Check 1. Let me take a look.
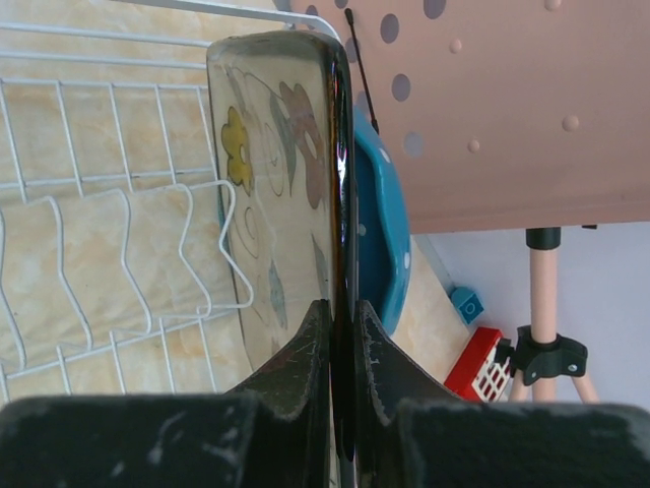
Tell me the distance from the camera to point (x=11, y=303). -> About 291 mm
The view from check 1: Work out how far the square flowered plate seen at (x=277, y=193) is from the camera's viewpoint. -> About 177 mm
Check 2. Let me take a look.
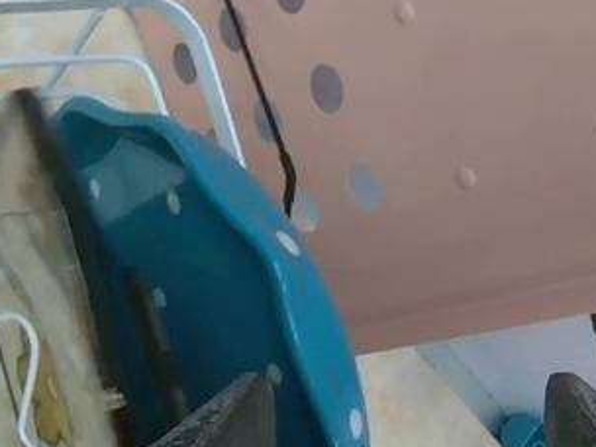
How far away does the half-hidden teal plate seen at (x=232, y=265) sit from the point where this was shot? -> About 236 mm
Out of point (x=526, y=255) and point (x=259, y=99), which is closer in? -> Point (x=526, y=255)
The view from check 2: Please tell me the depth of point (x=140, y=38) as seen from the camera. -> About 444 mm
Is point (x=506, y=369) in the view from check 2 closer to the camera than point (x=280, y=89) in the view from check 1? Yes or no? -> No
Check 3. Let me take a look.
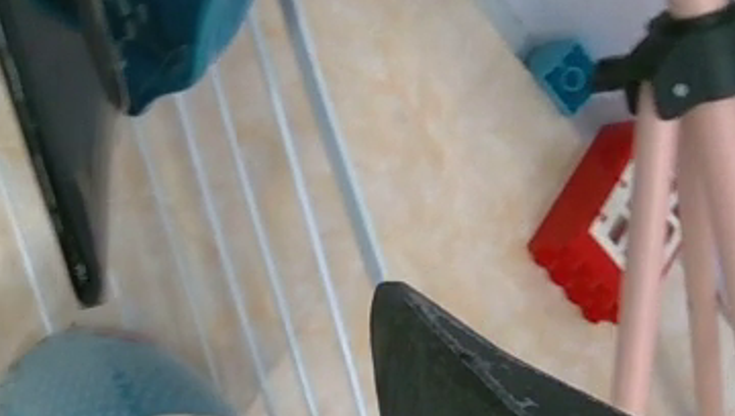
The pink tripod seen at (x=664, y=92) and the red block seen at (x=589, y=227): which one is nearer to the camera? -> The pink tripod
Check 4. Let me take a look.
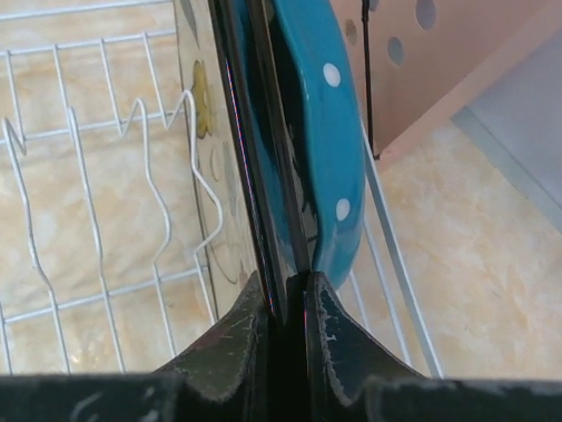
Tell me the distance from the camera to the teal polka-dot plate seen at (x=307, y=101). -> About 157 mm
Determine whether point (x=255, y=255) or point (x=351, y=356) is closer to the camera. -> Point (x=351, y=356)
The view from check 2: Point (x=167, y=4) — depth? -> About 337 mm
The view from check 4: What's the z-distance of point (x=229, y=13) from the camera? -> About 121 mm
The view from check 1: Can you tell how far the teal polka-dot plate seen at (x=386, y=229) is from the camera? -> About 205 mm
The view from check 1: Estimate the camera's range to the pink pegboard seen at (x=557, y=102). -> About 238 mm
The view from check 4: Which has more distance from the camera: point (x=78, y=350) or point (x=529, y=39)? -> Point (x=78, y=350)
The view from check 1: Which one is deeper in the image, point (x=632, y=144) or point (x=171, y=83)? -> Point (x=171, y=83)
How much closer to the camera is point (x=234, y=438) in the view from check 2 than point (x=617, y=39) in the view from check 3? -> 401 mm
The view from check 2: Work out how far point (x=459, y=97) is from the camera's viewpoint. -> About 307 mm
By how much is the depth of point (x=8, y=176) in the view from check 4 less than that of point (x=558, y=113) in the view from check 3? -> 202 mm
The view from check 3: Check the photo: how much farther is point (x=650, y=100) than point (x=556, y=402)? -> About 233 mm
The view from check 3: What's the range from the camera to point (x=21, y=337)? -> About 348 mm
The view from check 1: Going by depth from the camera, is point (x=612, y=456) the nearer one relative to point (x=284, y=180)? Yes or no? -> Yes
